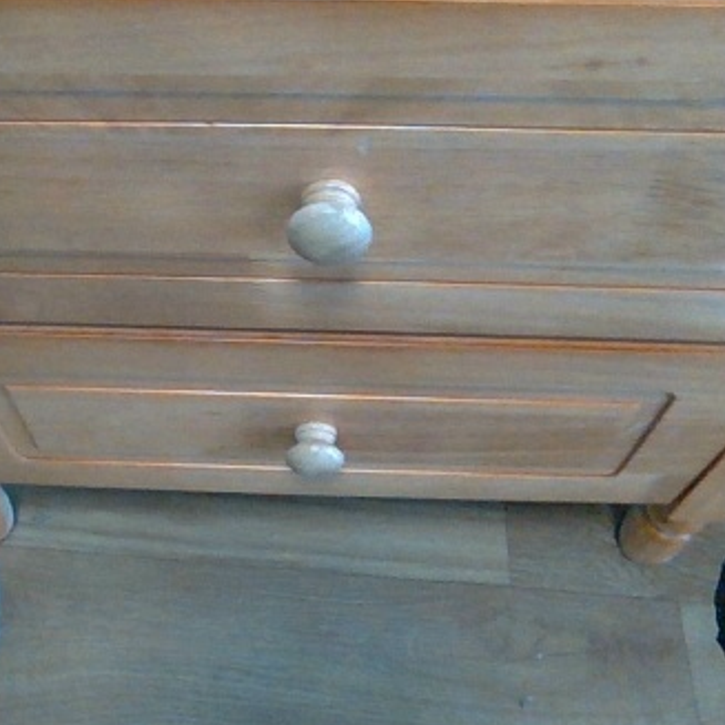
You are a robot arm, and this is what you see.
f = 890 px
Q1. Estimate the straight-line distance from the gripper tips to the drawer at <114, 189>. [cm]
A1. My estimate: 19.9 centimetres.

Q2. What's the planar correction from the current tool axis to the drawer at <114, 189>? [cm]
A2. Shift 5.6 centimetres left and 2.1 centimetres down.

